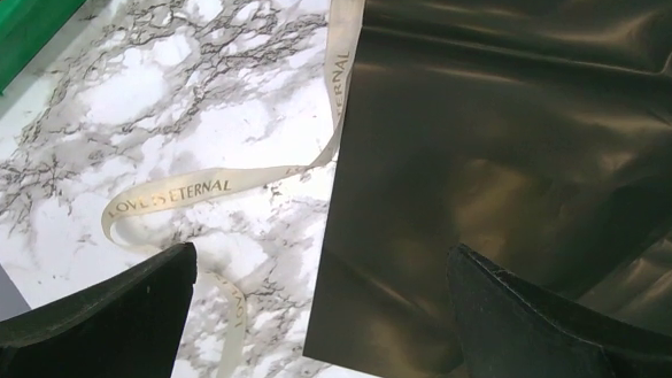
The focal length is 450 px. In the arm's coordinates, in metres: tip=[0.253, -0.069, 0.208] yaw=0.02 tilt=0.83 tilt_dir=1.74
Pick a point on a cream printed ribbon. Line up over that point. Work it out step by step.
Cream printed ribbon: at (178, 191)
Spot straight below the gripper: (372, 207)
Error right in the image ≈ -0.157 m
Error up in the image ≈ 0.012 m
Image right, in the arm's axes = (cos(yaw), sin(yaw)) = (cos(0.02), sin(0.02)) = (1.000, 0.020)
Image up, in the arm's axes = (-sin(yaw), cos(yaw)) = (-0.020, 1.000)
Move = error right × image right + error up × image up = -0.157 × (1.000, 0.020) + 0.012 × (-0.020, 1.000) = (-0.157, 0.009) m
Target = tip + move = (0.253, -0.069) + (-0.157, 0.009) = (0.096, -0.060) m
Length of the move = √((-0.157)² + 0.009²) = 0.157 m
Lined up already (within 0.02 m)? 0.157 ≥ 0.02, so no
